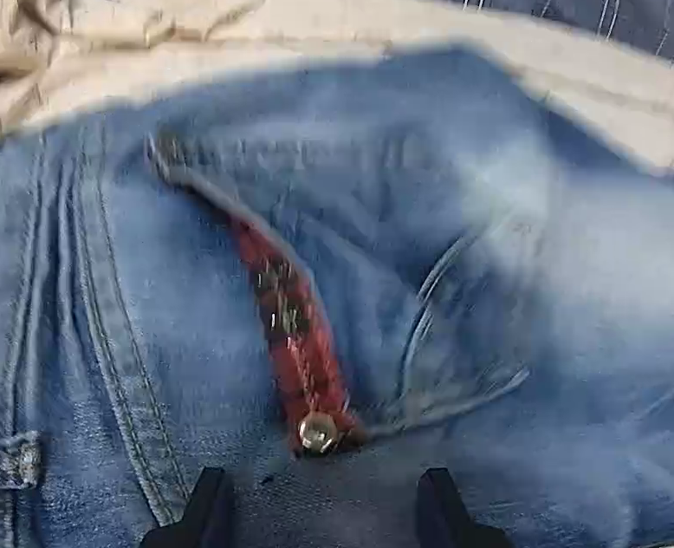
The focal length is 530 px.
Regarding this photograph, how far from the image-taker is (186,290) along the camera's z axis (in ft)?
0.440

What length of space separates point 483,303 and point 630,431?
0.060 meters

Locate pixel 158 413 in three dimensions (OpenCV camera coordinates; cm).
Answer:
(-4.1, 3.1, 11.5)

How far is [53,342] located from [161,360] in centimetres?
3.1

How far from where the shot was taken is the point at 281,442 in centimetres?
11.8

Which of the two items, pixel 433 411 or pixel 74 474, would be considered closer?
pixel 74 474

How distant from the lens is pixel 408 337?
0.450ft

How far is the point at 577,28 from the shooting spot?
0.461m

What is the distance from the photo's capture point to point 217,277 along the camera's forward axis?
13.8 centimetres

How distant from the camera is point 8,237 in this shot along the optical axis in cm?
14.2

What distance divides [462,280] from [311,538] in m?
0.082

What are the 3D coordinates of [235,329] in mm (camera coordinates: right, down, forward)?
(-25, 13, 130)

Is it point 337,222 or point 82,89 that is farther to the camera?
point 82,89

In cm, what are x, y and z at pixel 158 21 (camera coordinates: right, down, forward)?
(-12.1, -18.0, 32.7)

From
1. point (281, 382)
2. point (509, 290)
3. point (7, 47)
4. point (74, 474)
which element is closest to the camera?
point (74, 474)

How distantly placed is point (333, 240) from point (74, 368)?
0.256 feet

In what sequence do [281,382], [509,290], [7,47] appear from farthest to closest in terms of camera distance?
1. [7,47]
2. [509,290]
3. [281,382]

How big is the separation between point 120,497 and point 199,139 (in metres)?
0.115

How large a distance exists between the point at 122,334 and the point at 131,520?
0.046 meters

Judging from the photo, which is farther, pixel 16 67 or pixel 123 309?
pixel 16 67

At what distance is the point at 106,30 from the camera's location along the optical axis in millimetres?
323

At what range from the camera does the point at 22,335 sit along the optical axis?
12.2 cm

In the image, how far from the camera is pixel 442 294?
146 millimetres
